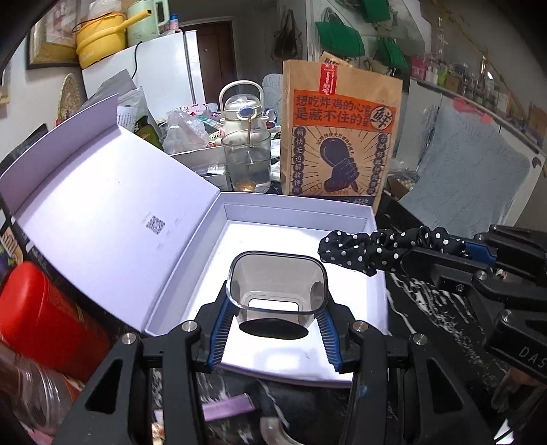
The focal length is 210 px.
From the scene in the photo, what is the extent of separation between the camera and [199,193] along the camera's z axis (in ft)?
0.933

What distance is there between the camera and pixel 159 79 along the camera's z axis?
5.378ft

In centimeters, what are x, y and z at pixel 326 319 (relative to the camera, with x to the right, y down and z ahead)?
(2.2, 3.6, 7.9)

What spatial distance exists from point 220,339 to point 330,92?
0.244 m

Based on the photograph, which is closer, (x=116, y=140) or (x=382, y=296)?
(x=382, y=296)

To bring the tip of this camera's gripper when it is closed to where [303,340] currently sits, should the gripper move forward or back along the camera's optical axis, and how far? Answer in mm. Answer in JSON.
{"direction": "forward", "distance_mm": 77}

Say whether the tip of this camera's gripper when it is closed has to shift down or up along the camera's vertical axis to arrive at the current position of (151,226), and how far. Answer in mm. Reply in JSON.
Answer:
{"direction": "up", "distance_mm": 41}

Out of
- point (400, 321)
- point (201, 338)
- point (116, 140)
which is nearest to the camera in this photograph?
point (201, 338)

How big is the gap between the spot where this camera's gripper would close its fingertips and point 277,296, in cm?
1.8

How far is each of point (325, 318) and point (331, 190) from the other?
0.229 metres

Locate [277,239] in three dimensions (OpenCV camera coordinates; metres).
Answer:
(0.007, 0.011, 0.313)

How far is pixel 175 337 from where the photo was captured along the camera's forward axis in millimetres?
60

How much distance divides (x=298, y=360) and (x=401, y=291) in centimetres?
16.5

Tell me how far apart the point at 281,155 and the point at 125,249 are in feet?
0.771

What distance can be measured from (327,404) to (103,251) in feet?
0.956

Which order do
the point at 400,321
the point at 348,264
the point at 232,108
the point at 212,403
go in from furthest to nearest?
the point at 232,108 → the point at 400,321 → the point at 212,403 → the point at 348,264

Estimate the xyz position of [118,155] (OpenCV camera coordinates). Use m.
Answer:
(-0.223, -0.110, 0.230)

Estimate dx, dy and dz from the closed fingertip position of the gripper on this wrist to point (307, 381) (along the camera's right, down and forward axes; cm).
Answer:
(3.2, 10.4, 2.7)

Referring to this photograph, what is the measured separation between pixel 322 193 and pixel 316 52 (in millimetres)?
2052

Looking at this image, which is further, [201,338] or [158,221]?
[158,221]

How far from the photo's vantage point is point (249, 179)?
15.02 inches

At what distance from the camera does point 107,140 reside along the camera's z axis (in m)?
0.225

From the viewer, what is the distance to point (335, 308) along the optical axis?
0.083 metres

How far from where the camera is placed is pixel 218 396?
0.546 ft

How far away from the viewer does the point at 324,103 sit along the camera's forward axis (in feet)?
0.661

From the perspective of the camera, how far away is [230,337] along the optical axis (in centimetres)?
21.4

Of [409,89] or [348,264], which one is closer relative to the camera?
[348,264]
